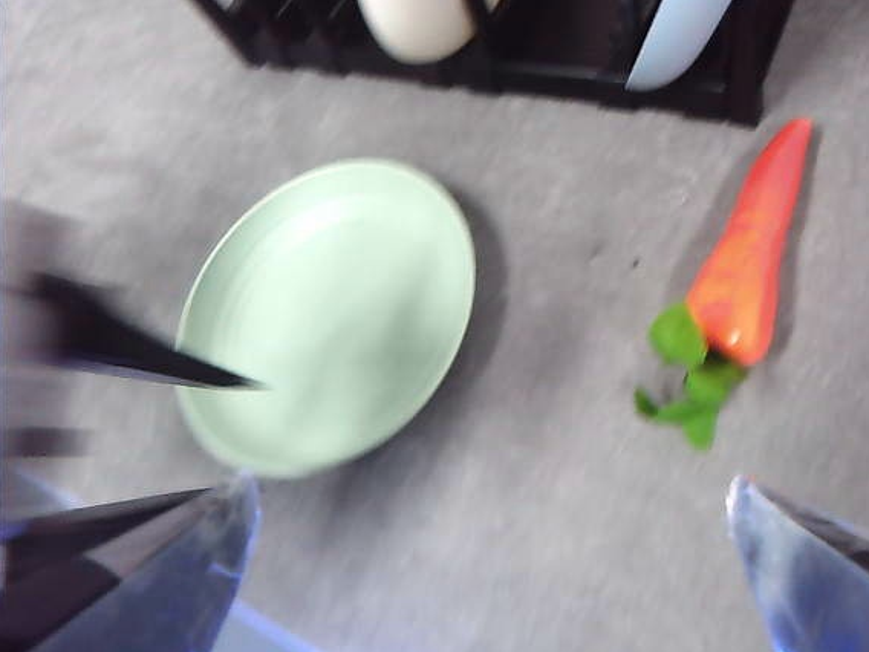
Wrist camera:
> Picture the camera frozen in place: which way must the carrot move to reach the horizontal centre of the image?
left
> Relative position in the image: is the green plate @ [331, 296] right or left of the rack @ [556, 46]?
left
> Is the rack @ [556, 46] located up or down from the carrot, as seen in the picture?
up
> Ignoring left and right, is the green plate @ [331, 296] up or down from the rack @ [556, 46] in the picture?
down
